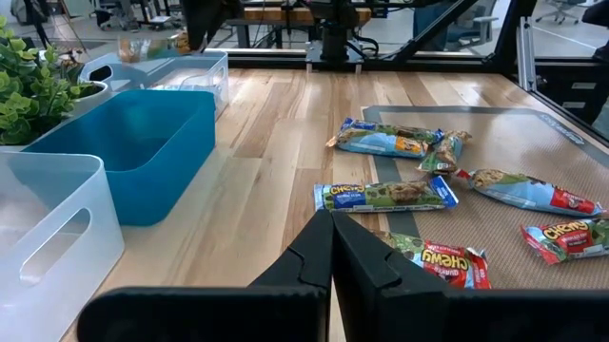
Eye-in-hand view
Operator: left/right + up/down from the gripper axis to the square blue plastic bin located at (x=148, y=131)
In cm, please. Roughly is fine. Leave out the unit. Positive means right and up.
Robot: [-23, -3]
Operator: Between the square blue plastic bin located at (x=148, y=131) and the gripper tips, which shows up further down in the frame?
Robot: the gripper tips
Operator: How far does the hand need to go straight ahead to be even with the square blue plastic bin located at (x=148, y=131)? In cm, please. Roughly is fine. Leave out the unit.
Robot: 32
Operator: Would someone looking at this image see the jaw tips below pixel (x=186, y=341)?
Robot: no
